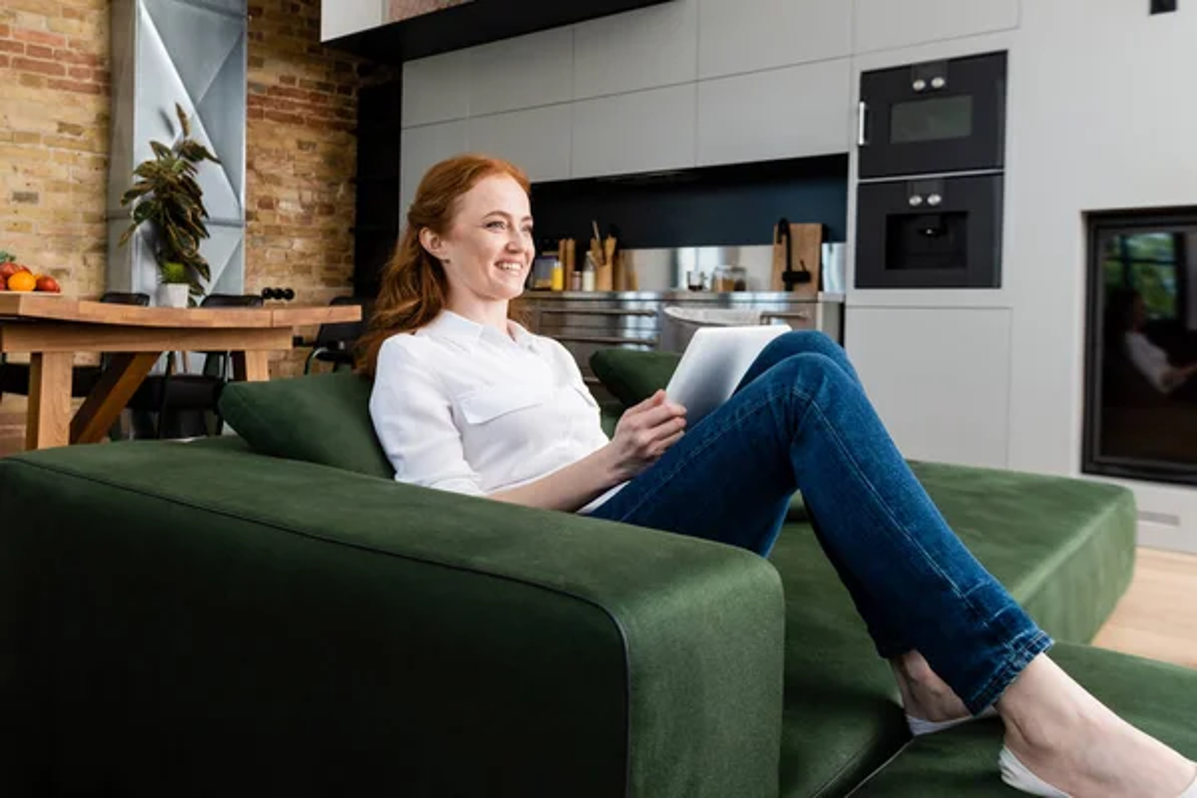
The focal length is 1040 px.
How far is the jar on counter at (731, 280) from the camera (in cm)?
523.0
